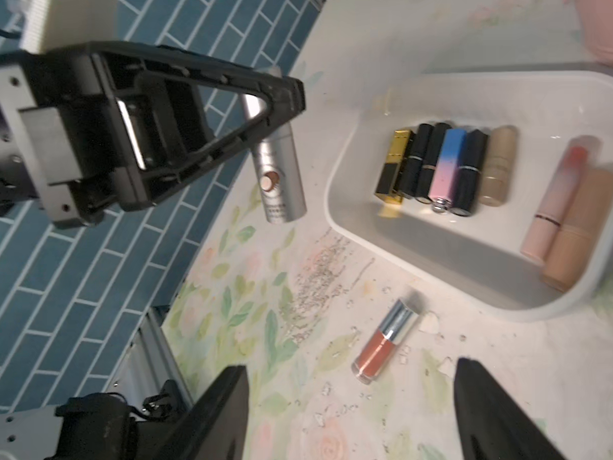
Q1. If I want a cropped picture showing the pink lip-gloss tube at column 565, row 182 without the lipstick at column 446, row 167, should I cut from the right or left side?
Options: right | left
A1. left

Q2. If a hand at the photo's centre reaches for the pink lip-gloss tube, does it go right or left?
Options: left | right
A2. right

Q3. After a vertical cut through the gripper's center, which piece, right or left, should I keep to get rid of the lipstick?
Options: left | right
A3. left

